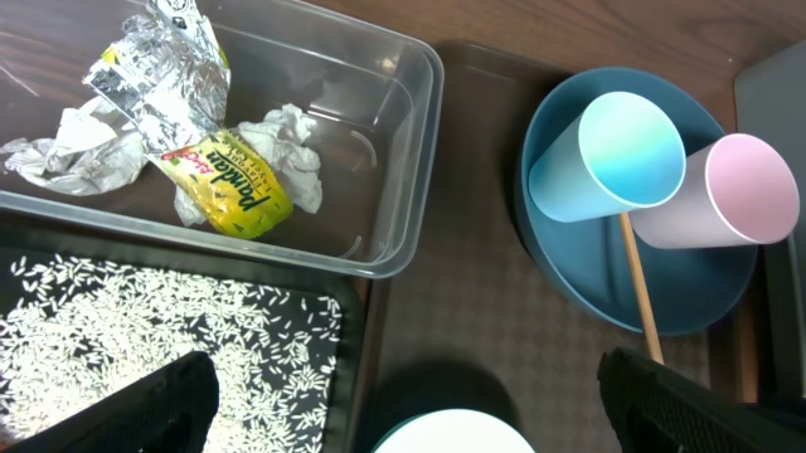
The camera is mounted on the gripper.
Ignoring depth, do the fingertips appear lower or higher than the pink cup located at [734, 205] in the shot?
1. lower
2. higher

1

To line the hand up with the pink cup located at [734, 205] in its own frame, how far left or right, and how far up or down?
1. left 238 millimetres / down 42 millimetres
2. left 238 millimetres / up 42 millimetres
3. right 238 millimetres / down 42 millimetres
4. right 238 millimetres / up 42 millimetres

3

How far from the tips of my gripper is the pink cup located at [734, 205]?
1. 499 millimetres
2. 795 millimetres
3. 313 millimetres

3

